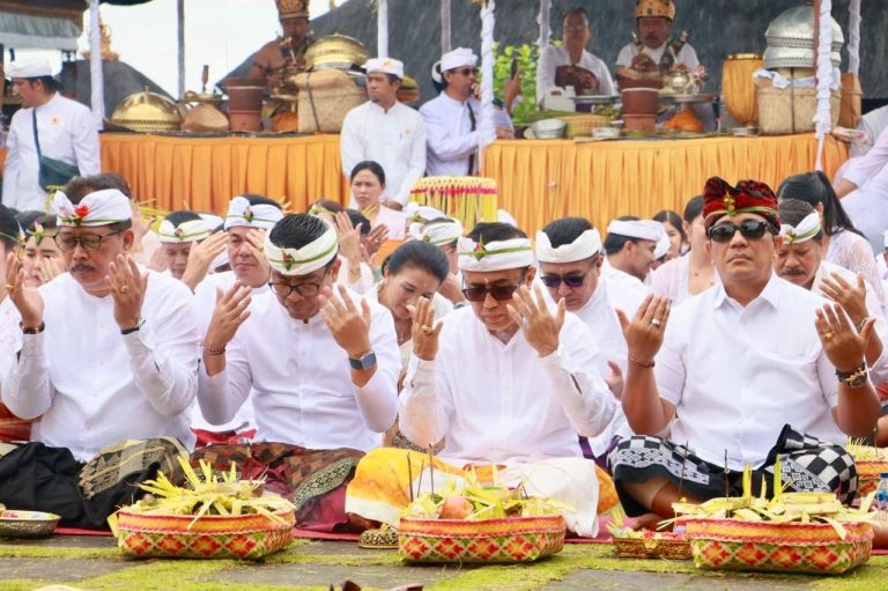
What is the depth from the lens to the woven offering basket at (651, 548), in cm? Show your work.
Opposite edges: (612, 546), (690, 549)
True size across the view ≈ 25.9 cm
Size in pixels = sqrt((690 - 612)^2 + (549 - 546)^2) = 78 px
Focal length ≈ 3070 px
Depth = focal length * true size / size in pixels = 3070 * 25.9 / 78 = 1019.4 cm
